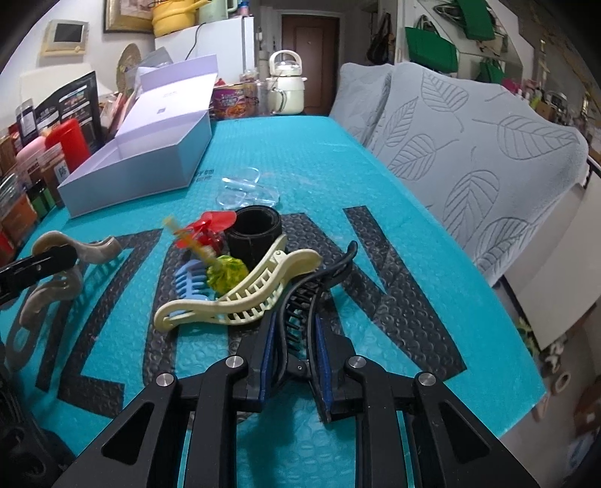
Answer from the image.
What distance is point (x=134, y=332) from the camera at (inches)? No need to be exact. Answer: 5 inches
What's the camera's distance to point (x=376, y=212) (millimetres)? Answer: 210 millimetres
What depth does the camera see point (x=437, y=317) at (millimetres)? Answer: 124 millimetres
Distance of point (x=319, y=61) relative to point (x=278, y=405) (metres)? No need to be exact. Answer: 4.16 metres
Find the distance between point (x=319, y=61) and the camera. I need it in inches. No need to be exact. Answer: 107 inches
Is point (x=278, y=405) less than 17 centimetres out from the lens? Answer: yes
